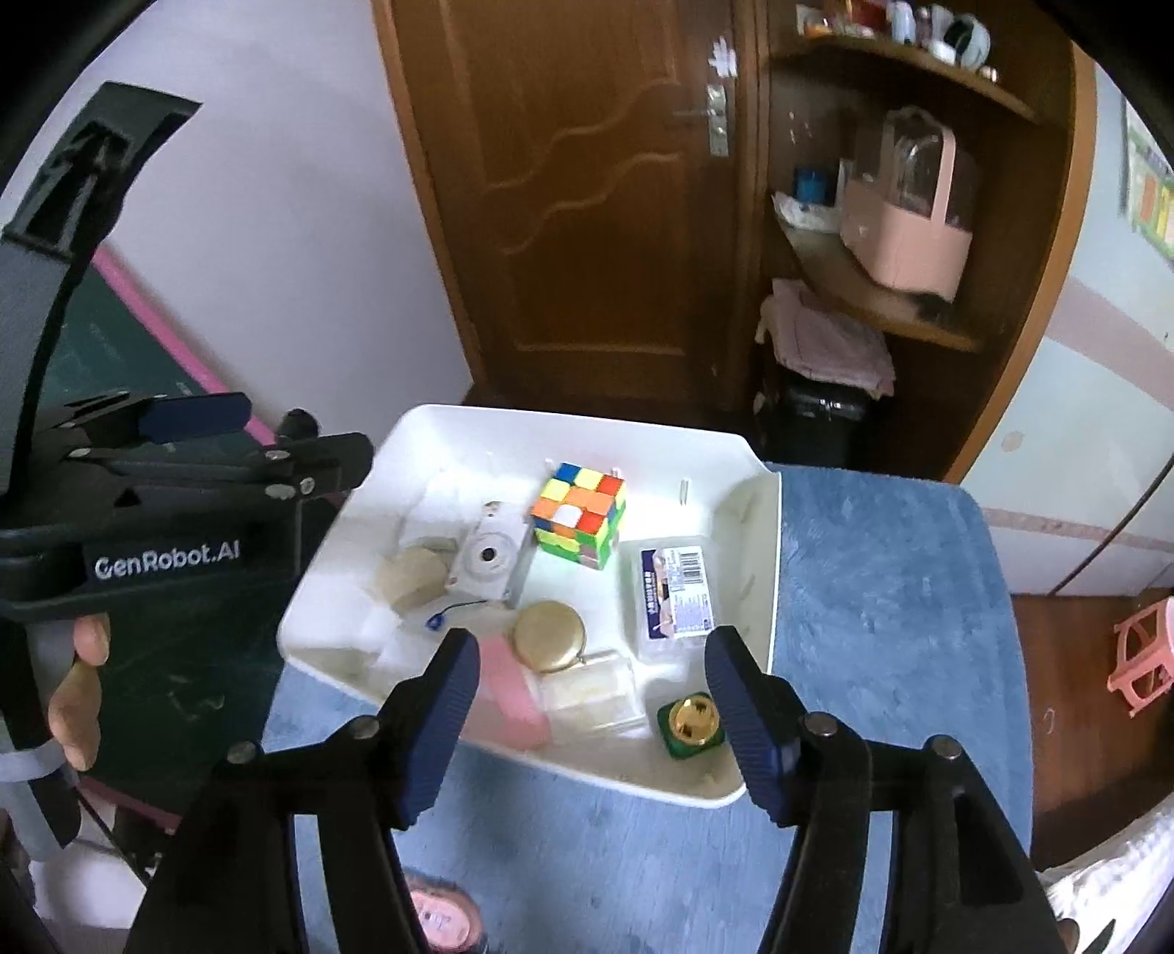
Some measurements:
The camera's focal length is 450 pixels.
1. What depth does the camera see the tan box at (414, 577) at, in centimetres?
~34.4cm
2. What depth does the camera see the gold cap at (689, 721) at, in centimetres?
~24.6cm
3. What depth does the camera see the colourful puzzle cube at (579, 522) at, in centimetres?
~32.0cm
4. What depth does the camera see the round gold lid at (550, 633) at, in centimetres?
~31.7cm
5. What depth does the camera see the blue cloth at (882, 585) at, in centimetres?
~31.9cm
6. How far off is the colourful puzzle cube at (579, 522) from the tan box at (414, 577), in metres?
~0.143m
